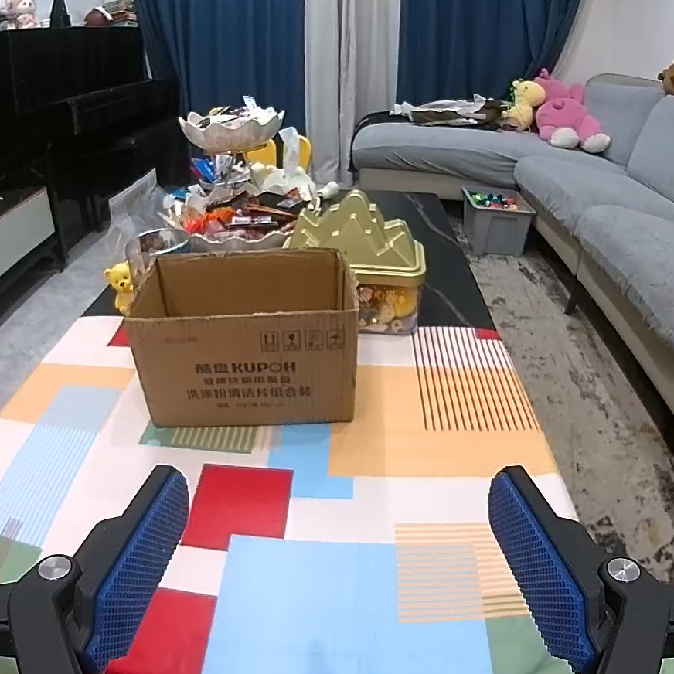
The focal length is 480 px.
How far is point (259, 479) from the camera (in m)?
0.467
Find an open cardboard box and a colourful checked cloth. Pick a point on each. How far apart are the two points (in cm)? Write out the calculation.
Open cardboard box: at (247, 339), depth ≈ 45.9 cm
Colourful checked cloth: at (331, 502), depth ≈ 44.4 cm
Difference across the image ≈ 17.8 cm
Depth difference = 45.9 - 44.4 = 1.5 cm
Distance = √(difference across the image² + depth difference²) = √(17.8² + 1.5²) = 17.9 cm
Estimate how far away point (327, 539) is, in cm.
40.9
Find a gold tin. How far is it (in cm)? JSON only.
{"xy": [362, 247], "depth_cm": 63.8}
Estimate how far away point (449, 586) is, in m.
0.365
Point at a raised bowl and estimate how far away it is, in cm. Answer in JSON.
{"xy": [226, 136], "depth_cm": 76.3}
